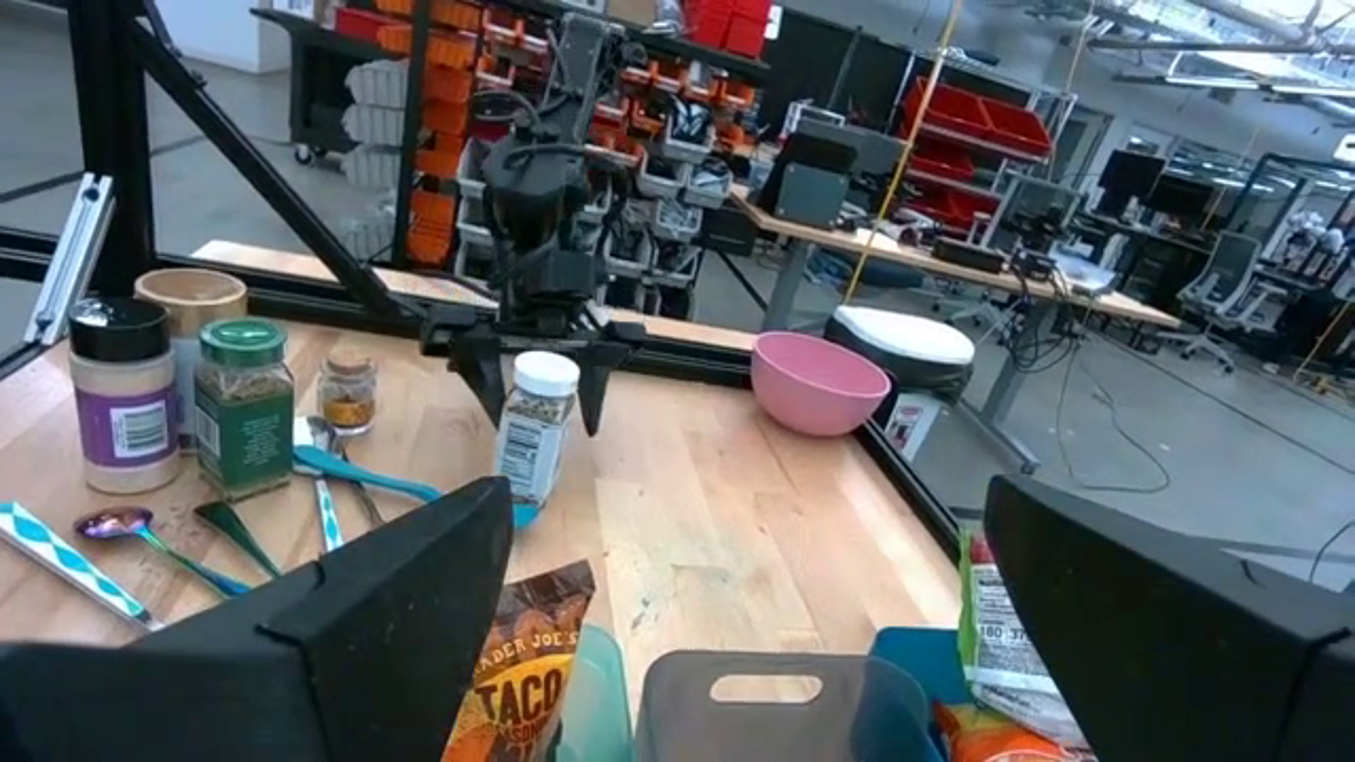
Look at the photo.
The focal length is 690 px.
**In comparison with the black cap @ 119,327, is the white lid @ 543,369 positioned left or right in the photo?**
Right

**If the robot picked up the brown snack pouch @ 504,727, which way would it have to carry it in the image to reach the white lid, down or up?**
Up

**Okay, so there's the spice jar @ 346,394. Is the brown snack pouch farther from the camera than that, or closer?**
Closer

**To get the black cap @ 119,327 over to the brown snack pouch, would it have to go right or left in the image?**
Right

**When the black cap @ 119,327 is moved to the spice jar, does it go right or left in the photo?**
Right

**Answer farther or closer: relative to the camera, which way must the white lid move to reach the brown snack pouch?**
Closer

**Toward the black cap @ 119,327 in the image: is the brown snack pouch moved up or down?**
Up

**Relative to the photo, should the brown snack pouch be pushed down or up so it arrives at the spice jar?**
Up

